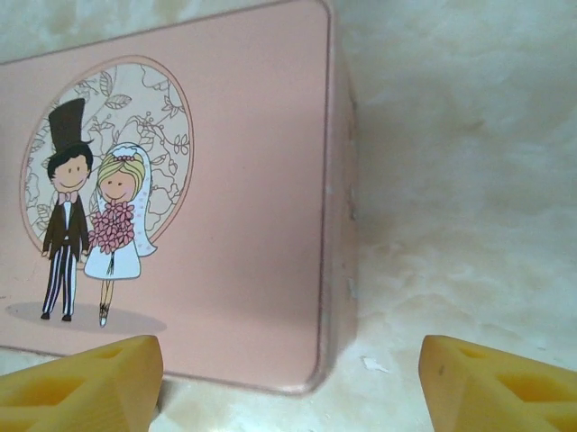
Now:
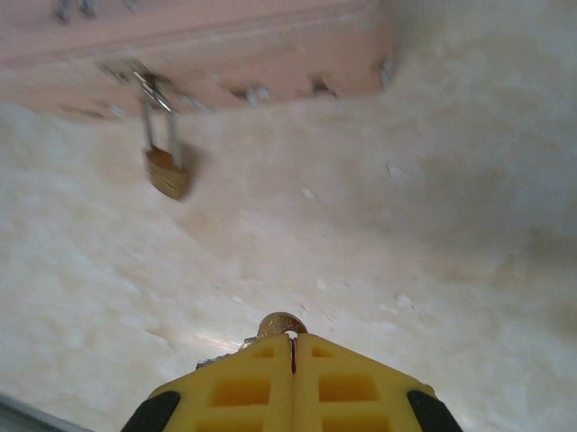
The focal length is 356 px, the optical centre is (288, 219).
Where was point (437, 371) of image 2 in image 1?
out of view
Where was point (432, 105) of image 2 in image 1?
[395, 298]
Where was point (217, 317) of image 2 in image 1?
out of view
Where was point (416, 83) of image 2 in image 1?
[377, 276]
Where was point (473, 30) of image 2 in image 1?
[422, 226]
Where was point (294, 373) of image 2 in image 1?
on the gripper
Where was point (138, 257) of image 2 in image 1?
out of view
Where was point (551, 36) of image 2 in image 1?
[491, 232]
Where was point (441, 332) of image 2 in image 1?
out of view
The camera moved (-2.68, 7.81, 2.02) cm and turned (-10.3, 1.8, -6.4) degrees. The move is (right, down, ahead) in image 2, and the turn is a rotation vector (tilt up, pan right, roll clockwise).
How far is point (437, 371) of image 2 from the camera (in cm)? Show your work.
Same point in image 1: out of view, so can't triangulate
Depth ≈ 19.1 cm
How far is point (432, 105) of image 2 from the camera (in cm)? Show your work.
Same point in image 1: (395, 298)
Lens distortion: small
Without the rotation = (395, 298) rotated by (10.3, -1.8, 6.4) degrees = (375, 243)
Shift in y = 243 - 105 = 138 px
Pixels from centre = 243 - 219 = 24 px
Depth = (focal length × move down - pixels from centre × move ahead) / shift = (356 × 7.81 - 24 × 2.02) / 138 = (2780.36 - 48.48) / 138 = 2731.88 / 138 = 19.8 cm
